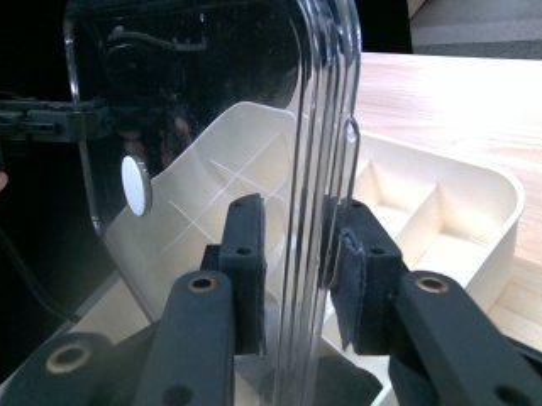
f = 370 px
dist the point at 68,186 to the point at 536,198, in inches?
Around 43.1 in
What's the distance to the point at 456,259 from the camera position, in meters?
Around 0.256 m
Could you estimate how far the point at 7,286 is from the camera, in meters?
Around 1.021 m
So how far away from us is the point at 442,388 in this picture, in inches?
Around 2.1 in
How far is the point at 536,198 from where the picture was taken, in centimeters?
Around 26.2 cm
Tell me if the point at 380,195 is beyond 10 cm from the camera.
Yes
